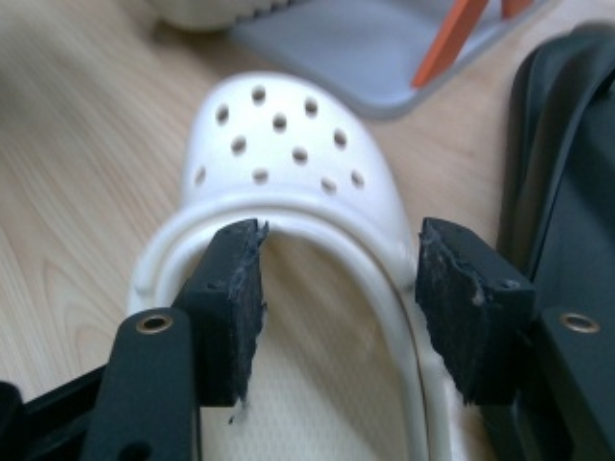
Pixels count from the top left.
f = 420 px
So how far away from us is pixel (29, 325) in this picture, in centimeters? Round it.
About 20 centimeters

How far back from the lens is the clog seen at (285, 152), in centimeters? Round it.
About 16 centimeters

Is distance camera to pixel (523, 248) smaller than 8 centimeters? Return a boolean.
False

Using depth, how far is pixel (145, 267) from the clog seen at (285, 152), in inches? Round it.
About 3 inches

